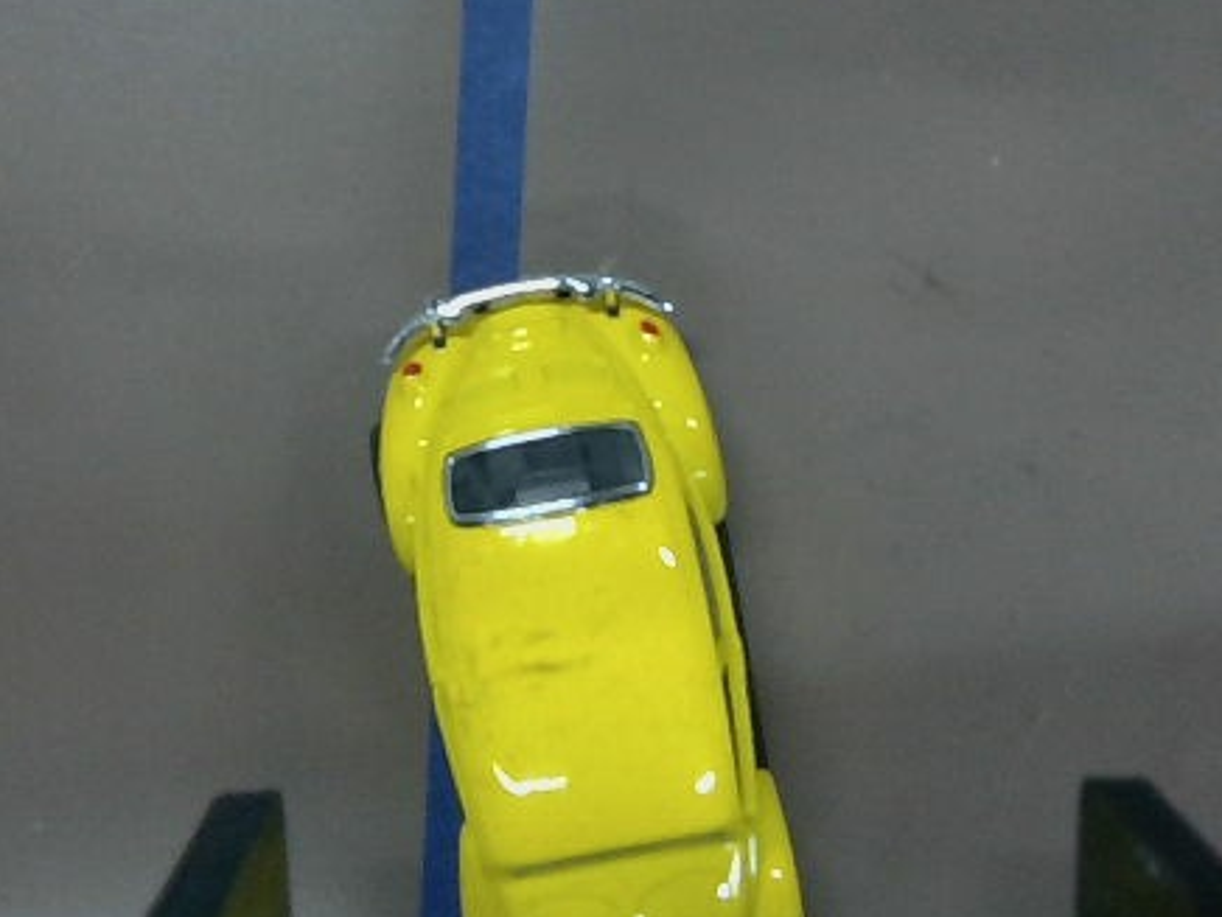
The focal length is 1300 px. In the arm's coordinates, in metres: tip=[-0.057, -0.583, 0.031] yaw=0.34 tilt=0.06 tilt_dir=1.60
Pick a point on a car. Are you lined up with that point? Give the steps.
Car: at (550, 472)
Where the gripper would land: (670, 802)
Gap right in the image: about -0.014 m
Gap up in the image: about 0.041 m
Image right, in the arm's axes = (cos(yaw), sin(yaw)) = (cos(0.34), sin(0.34)) = (0.943, 0.333)
Image up, in the arm's axes = (-sin(yaw), cos(yaw)) = (-0.333, 0.943)
Move = gap right * image right + gap up * image up = -0.014 * (0.943, 0.333) + 0.041 * (-0.333, 0.943) = (-0.027, 0.034) m
New position = tip + move = (-0.057, -0.583) + (-0.027, 0.034) = (-0.084, -0.549) m
Distance to move = sqrt((-0.027)^2 + 0.034^2) = 0.043 m
Lined up (within 0.02 m)? 0.043 >= 0.02, so no
